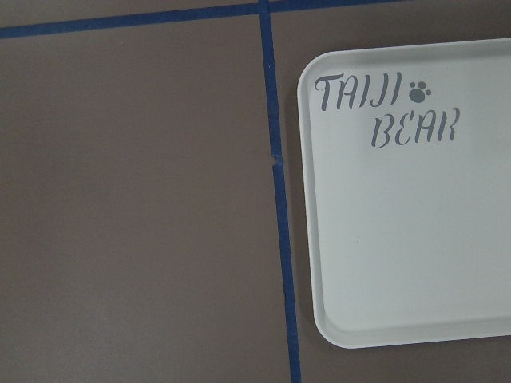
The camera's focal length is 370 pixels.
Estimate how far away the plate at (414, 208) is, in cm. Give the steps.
Real span ≈ 27.0 cm
Edges: (402, 47), (424, 343)
Apparent span = √((424 - 402)² + (343 - 47)²) = 297 px
Depth = focal length · real span / apparent span = 370 · 27.0 / 297 = 33.6 cm
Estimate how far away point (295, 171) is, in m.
0.340
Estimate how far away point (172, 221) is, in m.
0.343
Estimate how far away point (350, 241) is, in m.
0.342
